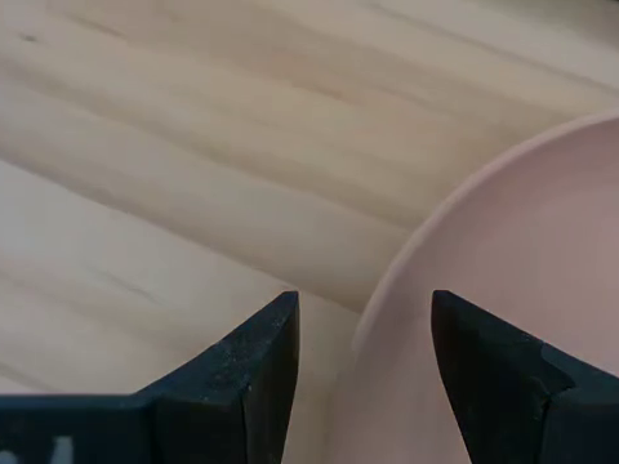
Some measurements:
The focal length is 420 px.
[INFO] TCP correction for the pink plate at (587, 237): Right 6.1 centimetres / up 1.3 centimetres.
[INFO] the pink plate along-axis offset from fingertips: 1.4 centimetres.
